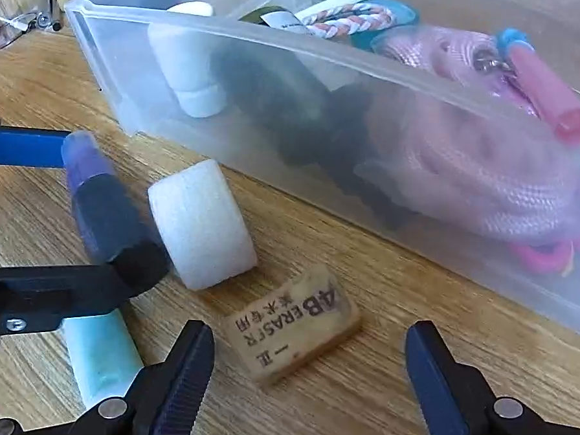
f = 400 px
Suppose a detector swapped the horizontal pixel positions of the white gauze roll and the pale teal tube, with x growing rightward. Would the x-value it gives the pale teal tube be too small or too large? too large
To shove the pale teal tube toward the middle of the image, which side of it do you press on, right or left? left
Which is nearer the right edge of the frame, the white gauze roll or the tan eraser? the tan eraser
